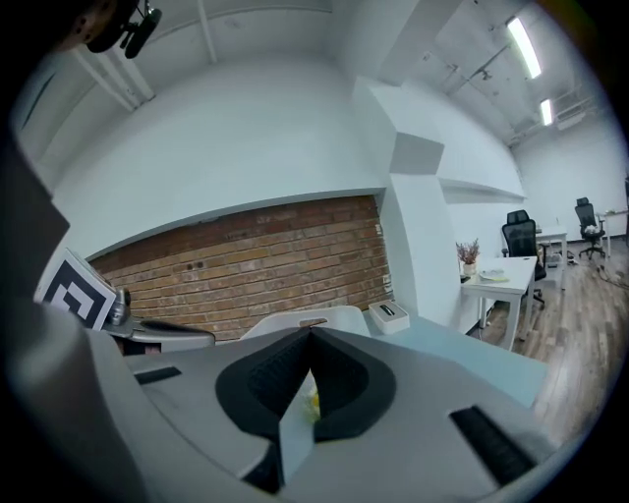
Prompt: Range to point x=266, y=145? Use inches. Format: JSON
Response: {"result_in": 24.8}

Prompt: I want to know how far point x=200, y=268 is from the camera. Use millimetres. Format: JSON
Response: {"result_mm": 673}

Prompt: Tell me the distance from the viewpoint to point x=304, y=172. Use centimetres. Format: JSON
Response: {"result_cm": 65.2}

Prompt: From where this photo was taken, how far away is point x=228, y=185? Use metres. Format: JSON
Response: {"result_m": 0.593}

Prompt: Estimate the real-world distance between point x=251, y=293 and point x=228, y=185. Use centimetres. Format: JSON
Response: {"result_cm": 53.7}

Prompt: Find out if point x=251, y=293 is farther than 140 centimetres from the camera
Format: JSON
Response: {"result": false}

